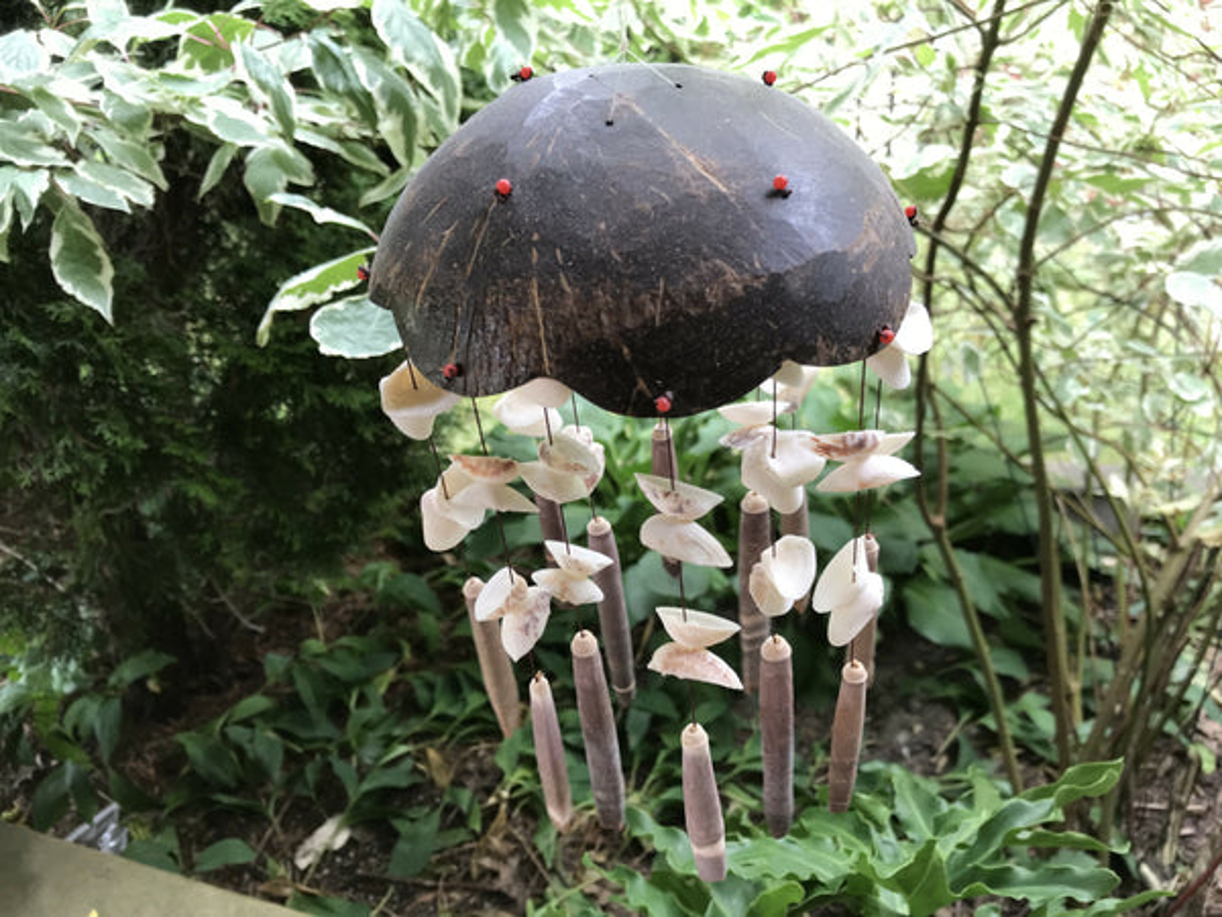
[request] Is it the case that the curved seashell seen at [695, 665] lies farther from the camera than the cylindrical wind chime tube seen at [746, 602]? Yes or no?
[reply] No
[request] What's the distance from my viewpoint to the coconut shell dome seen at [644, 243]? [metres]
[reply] About 0.308m from the camera.
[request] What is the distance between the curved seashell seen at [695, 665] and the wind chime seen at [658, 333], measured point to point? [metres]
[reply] Approximately 0.108m.
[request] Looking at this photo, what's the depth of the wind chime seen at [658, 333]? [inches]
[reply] Approximately 12.2in.
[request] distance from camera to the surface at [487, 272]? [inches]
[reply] Roughly 12.4in.
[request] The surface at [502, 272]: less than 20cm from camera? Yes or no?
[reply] No
